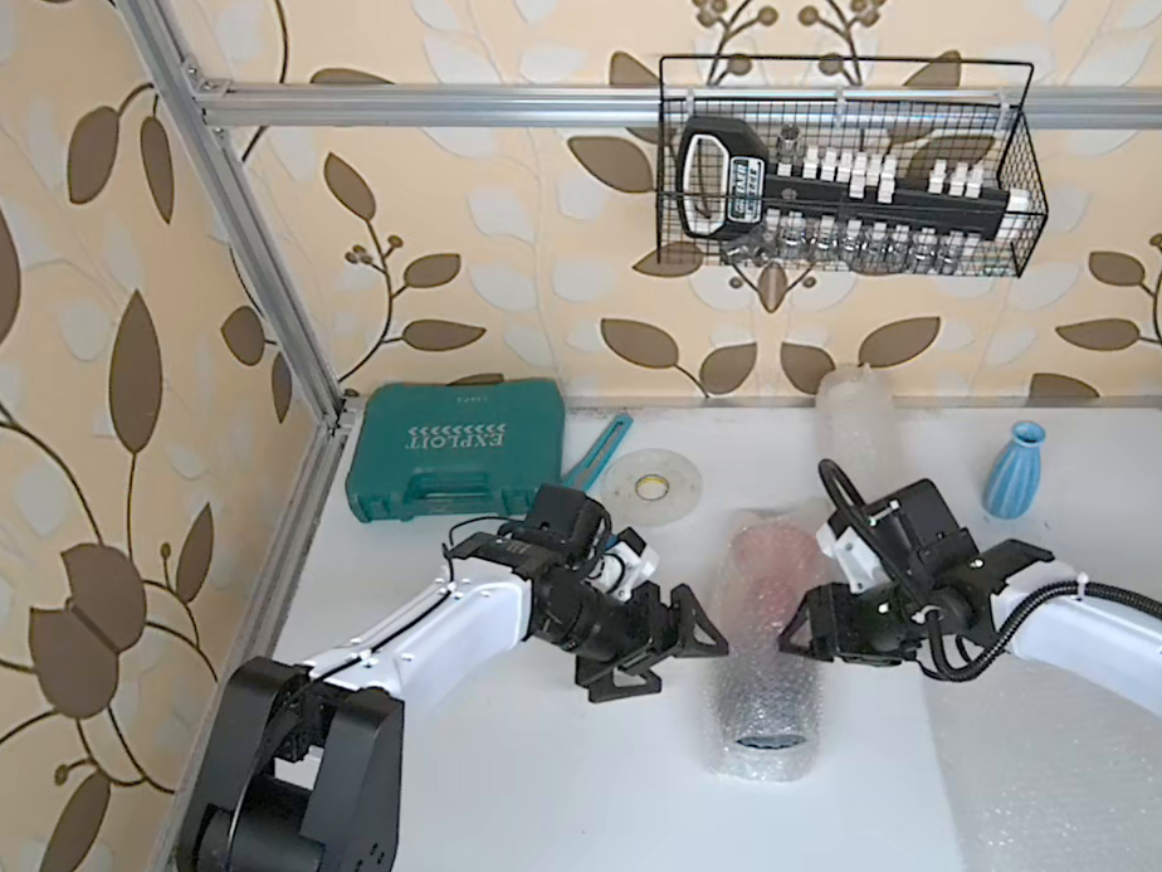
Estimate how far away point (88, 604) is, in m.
0.805
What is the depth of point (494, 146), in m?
0.985
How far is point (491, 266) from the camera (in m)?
1.096
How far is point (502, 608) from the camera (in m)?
0.647
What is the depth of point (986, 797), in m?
0.897
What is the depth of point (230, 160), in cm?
98.7
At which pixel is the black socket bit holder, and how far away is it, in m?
(731, 180), 0.857 m
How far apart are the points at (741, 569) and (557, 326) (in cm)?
42.0
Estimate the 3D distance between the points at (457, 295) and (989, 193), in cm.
63.1
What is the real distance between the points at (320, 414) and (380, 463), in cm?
20.3
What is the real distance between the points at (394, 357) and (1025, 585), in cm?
88.0
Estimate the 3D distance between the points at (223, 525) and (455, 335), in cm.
35.7
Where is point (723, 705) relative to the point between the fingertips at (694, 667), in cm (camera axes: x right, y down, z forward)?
2.7, 3.1, -1.9
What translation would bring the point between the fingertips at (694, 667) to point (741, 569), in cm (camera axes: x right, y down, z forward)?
4.7, -8.5, 9.0
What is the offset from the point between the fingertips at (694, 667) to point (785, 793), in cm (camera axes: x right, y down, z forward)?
8.7, 12.7, 2.8
